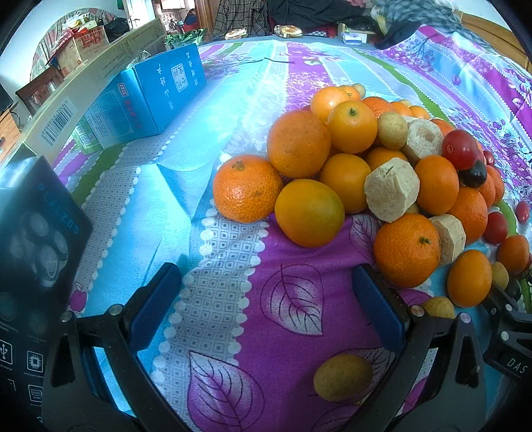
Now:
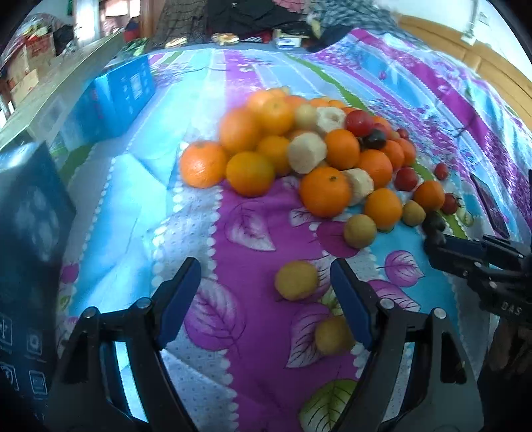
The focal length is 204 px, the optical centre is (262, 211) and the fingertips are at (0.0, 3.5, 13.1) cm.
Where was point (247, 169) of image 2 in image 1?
[304, 210]
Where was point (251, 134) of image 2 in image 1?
[316, 150]
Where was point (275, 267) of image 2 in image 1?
[318, 360]
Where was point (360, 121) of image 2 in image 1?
[465, 148]
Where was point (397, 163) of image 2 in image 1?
[489, 205]
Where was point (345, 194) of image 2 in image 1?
[435, 264]
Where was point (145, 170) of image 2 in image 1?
[170, 191]
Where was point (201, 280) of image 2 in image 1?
[218, 363]
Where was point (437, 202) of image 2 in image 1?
[521, 264]
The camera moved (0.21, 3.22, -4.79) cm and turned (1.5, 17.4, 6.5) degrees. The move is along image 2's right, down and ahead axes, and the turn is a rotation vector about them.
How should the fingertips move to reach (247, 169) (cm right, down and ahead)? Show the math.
Match in image 1: (304, 210)
Lens distortion: small
With the camera's turn undone = (304, 210) rotated by (-1.5, -17.4, -6.5) degrees = (241, 214)
Shift in y = 214 - 169 = 45 px
Pixels from centre = 214 - 211 = 3 px
Depth = (focal length × move down - pixels from centre × move ahead) / shift = (204 × 3.22 - 3 × (-4.79)) / 45 = (656.88 - (-14.37)) / 45 = 671.25 / 45 = 14.9 cm
Right of the camera = (x - centre x) × depth / focal length = (247 - 262) × 14.9 / 204 = -1.1 cm
Down from the camera = (y - centre y) × depth / focal length = (169 - 211) × 14.9 / 204 = -3.1 cm
From the fingertips = (right, down, depth) - fingertips = (-1.1, -3.1, 14.9) - (0.0, 3.5, 13.1) = (-1.1, -6.6, 1.8) cm
Would the fingertips close on that exact spot? no
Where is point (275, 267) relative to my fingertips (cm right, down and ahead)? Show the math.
Match in image 1: (318, 360)
Lens distortion: too large to triangulate
Depth by eye ≈ 12.5 cm
Right of the camera ≈ 0.8 cm
Down from the camera ≈ 3.6 cm
From the fingertips = (right, down, depth) - fingertips = (0.8, 3.6, 12.5) - (0.0, 3.5, 13.1) = (0.8, 0.1, -0.6) cm
Would the fingertips close on that exact spot? yes
